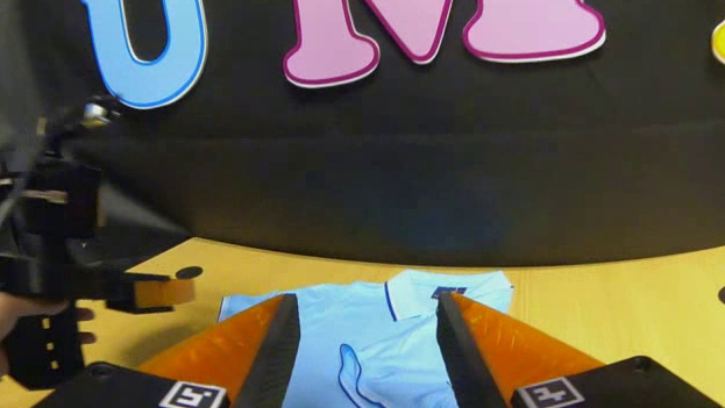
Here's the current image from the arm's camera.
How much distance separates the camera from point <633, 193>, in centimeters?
The camera is 35.9 cm from point <633, 193>.
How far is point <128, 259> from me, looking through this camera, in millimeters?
That's 776 mm.
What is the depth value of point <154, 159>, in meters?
Looks like 0.601 m.
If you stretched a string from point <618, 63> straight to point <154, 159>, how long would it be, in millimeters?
~718 mm
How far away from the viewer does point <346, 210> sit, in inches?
The depth is 20.9 in.
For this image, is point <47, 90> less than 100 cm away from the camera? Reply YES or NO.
YES
